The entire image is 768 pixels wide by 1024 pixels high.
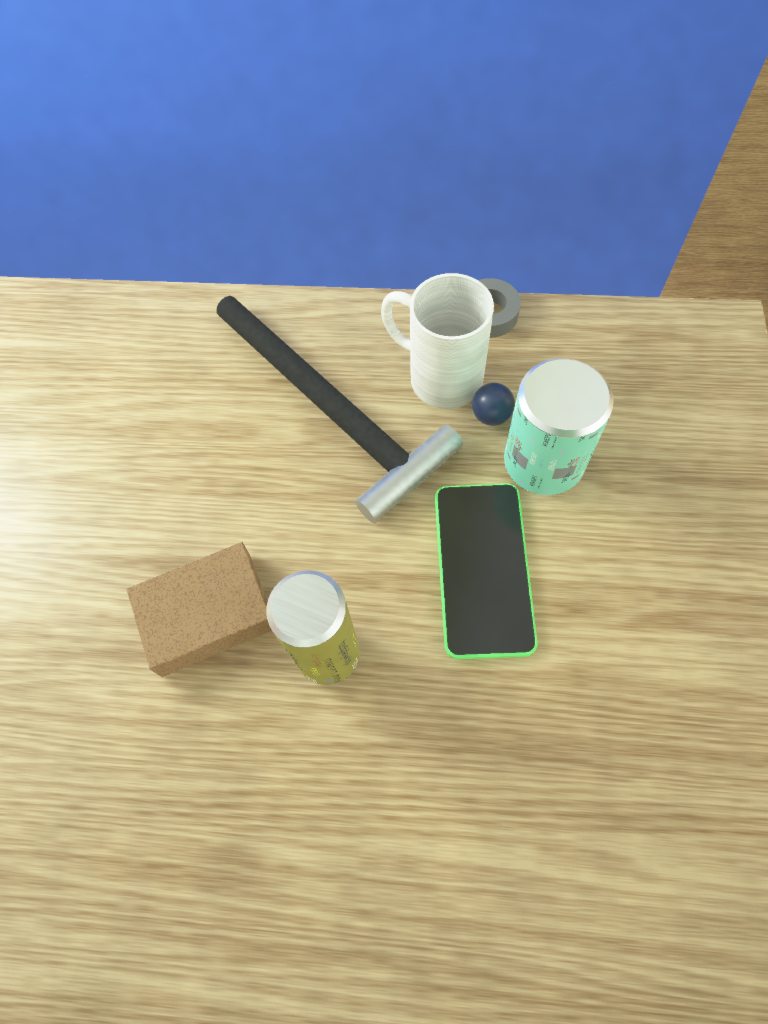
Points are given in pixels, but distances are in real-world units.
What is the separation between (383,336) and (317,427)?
124 millimetres

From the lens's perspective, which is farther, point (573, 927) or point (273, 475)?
point (273, 475)

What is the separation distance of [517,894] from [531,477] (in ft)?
1.065

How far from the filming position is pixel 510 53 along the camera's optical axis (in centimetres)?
78.5

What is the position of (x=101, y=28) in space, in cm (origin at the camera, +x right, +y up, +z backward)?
(-31.6, 54.1, -79.6)

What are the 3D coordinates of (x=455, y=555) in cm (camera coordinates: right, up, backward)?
(6.2, -3.8, -61.4)

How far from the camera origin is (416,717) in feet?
1.859

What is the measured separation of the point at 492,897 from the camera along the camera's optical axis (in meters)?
0.512

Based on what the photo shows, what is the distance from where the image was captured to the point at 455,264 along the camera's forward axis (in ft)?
3.542

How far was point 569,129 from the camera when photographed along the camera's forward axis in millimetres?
863

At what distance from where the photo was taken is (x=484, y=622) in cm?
58.8

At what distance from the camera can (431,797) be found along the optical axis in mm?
542

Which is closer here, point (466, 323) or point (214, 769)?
point (214, 769)

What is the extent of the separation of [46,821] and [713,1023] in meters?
0.496

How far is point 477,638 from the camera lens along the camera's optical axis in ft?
1.912

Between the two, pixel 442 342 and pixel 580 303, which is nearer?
pixel 442 342

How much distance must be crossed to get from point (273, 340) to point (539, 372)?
272 millimetres
